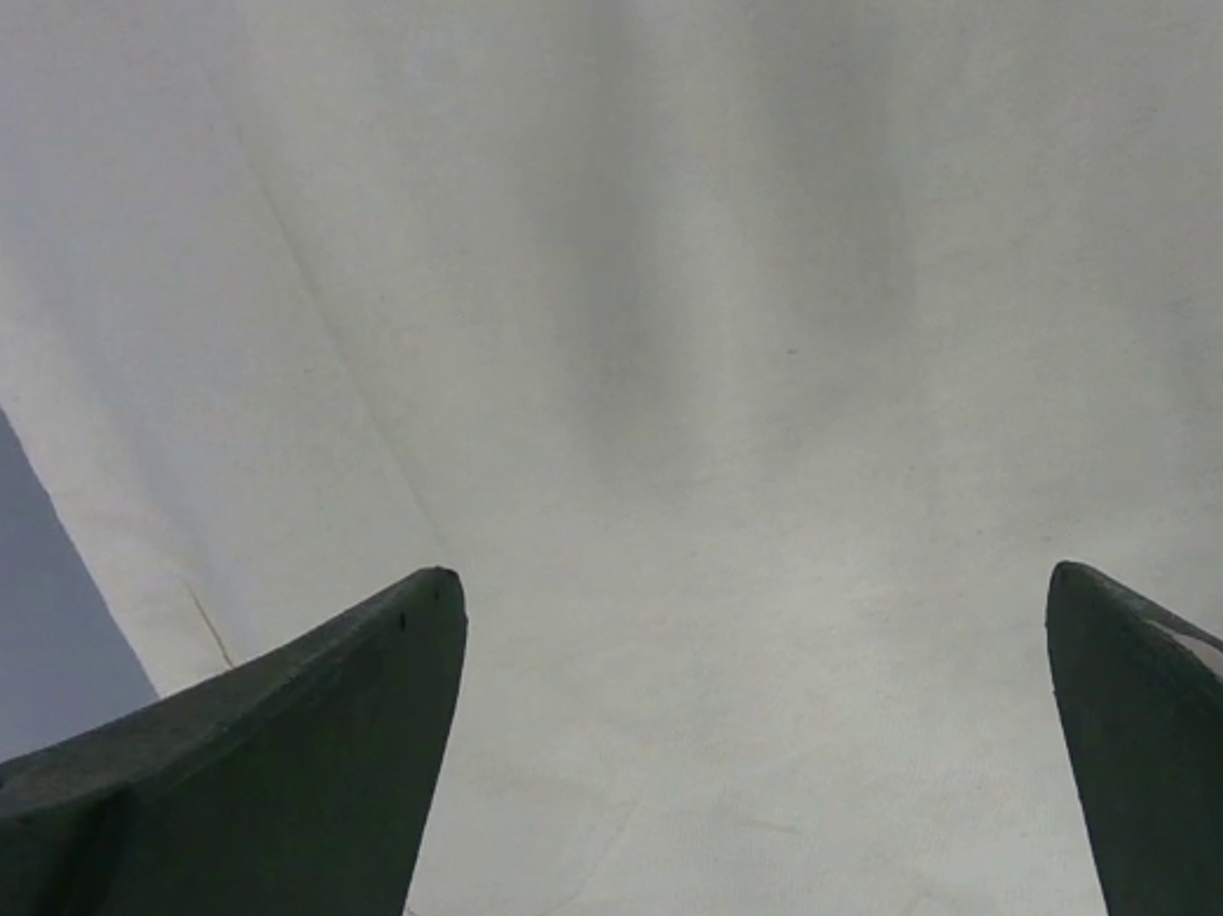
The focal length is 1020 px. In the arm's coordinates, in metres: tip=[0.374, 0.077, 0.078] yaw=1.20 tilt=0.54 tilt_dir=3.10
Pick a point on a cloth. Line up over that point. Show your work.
Cloth: at (736, 268)
Going straight down, the gripper lands at: (813, 440)
Gap right in the picture: about -0.015 m
Gap up in the picture: about 0.035 m
Picture right, in the arm's axes = (cos(yaw), sin(yaw)) = (cos(1.20), sin(1.20)) = (0.362, 0.932)
Picture up, in the arm's axes = (-sin(yaw), cos(yaw)) = (-0.932, 0.362)
Move = gap right * picture right + gap up * picture up = -0.015 * (0.362, 0.932) + 0.035 * (-0.932, 0.362) = (-0.038, -0.001) m
New position = tip + move = (0.374, 0.077) + (-0.038, -0.001) = (0.336, 0.076) m
Length of the move = sqrt((-0.038)^2 + (-0.001)^2) = 0.038 m
Lined up to begin with (within 0.02 m)? 0.038 >= 0.02, so no
